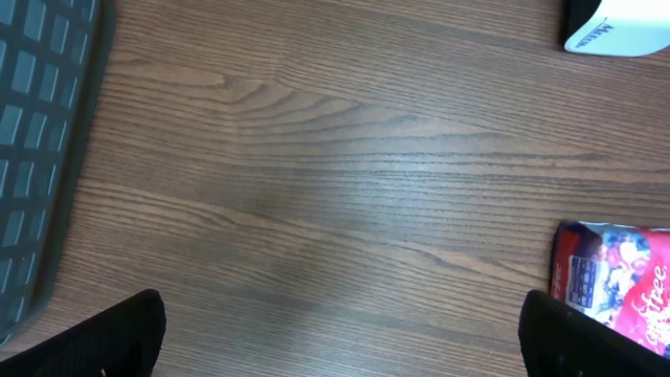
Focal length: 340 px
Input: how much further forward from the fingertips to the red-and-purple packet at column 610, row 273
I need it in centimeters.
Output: 13.8cm.
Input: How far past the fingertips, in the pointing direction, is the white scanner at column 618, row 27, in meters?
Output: 0.243m.
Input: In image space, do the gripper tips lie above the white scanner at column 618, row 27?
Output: No.
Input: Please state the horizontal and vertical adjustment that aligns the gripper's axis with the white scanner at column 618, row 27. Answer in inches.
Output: Right 9.3in, up 2.7in.
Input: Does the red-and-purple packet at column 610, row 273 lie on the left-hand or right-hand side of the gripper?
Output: Right.
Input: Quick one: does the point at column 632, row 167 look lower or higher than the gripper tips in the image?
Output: Higher.
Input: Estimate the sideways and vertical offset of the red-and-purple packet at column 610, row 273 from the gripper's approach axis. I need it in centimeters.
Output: Right 21.6cm, down 10.3cm.
